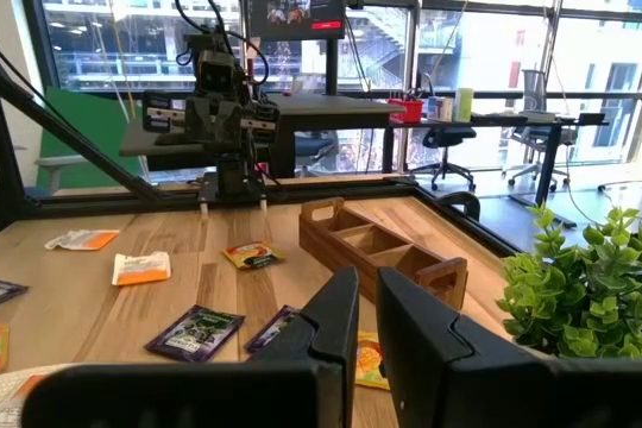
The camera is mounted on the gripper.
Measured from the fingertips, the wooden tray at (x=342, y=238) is 397 mm away.
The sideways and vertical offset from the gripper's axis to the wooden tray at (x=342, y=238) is 2 mm to the left and 150 mm down.
